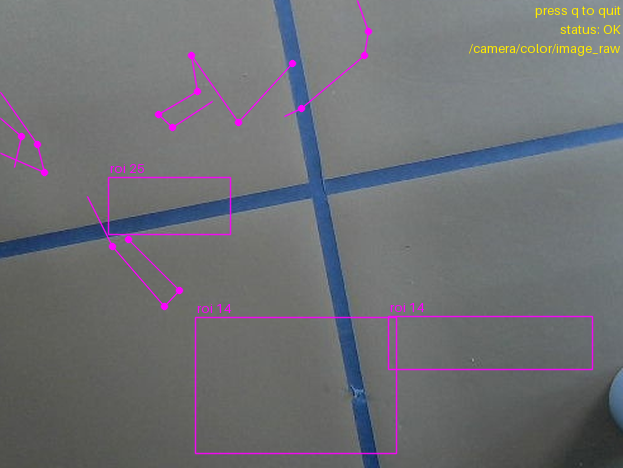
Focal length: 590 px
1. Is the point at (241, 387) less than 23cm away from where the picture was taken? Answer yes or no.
no
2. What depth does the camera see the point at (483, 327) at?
That's 37.7cm.
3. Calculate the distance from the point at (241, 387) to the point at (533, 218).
Just about 21.7cm.
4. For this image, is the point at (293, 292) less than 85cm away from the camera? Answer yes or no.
yes
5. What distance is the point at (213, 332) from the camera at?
I'd say 37.8cm.
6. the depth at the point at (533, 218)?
The camera is 37.5cm from the point at (533, 218).
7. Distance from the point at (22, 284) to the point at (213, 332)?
My estimate is 12.6cm.
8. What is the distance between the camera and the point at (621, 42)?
The camera is 37.3cm from the point at (621, 42).
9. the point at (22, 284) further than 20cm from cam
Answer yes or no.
yes
